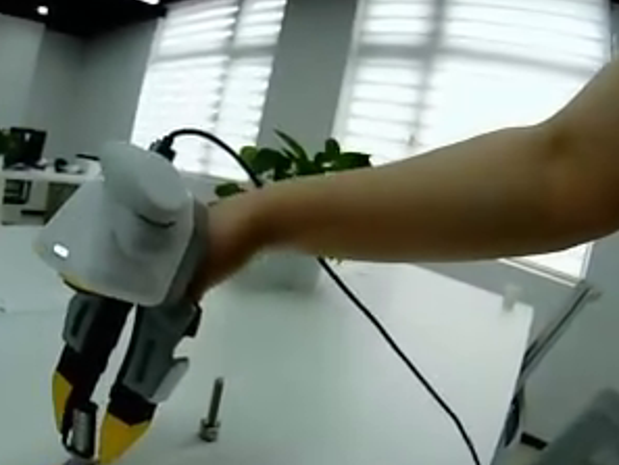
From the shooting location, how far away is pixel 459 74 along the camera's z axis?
88.98 inches

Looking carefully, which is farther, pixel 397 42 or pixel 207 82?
pixel 207 82

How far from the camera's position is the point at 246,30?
3165 millimetres

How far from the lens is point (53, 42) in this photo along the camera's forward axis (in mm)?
3566

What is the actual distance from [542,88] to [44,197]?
317.2 centimetres

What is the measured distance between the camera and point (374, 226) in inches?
10.55

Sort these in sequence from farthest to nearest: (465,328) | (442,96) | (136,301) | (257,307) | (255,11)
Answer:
(255,11), (442,96), (465,328), (257,307), (136,301)

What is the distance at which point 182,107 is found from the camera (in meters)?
3.476

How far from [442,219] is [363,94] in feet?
8.061

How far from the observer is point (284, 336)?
0.724 m

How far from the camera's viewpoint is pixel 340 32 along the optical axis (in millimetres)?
2642

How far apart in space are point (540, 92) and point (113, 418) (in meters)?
2.396

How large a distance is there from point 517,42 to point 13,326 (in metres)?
2.523

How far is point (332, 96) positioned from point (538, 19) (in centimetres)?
136.4

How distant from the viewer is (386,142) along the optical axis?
2.465 meters

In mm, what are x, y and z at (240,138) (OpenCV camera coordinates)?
(-480, -687, 3138)

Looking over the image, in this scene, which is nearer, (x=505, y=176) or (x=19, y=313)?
(x=505, y=176)

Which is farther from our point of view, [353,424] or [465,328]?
[465,328]

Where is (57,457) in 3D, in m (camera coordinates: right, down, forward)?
(-0.190, 0.172, 0.266)

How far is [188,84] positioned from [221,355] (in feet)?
10.927

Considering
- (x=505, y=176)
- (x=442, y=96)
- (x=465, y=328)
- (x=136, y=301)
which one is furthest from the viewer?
(x=442, y=96)

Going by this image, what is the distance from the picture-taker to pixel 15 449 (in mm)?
255

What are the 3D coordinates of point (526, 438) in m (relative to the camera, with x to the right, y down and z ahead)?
(1.149, 0.970, 1.870)
